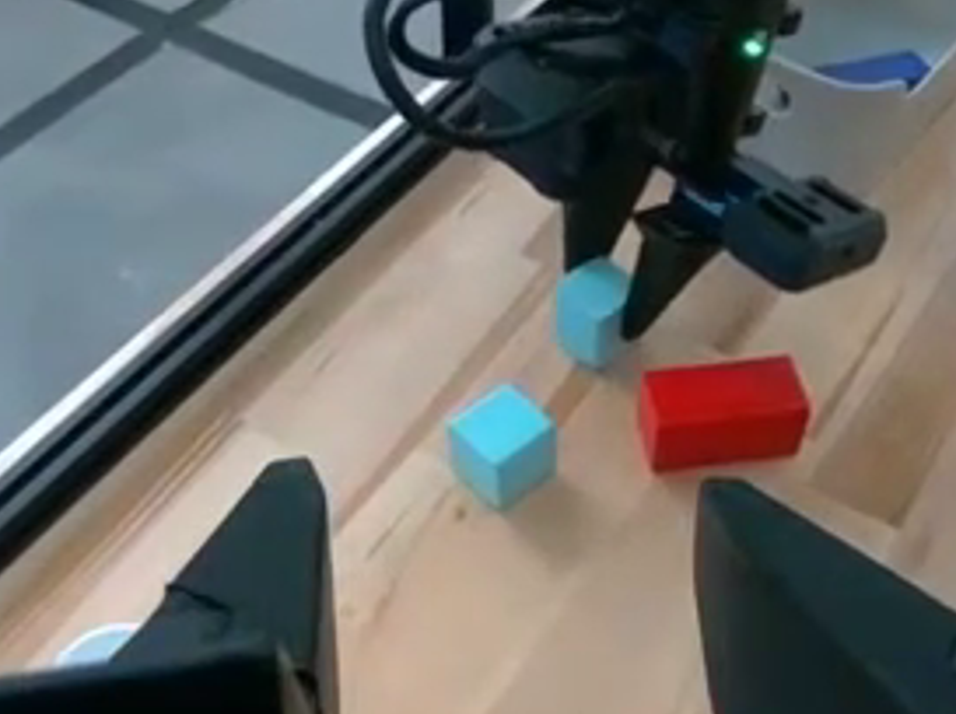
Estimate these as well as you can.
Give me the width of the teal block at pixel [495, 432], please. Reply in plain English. The width of the teal block at pixel [495, 432] is 0.042 m.
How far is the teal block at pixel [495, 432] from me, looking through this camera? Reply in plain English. Looking through the camera, the teal block at pixel [495, 432] is about 0.425 m away.
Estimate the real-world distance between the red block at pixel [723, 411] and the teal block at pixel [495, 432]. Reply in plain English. Going straight from the red block at pixel [723, 411] to the teal block at pixel [495, 432] covers 0.086 m.
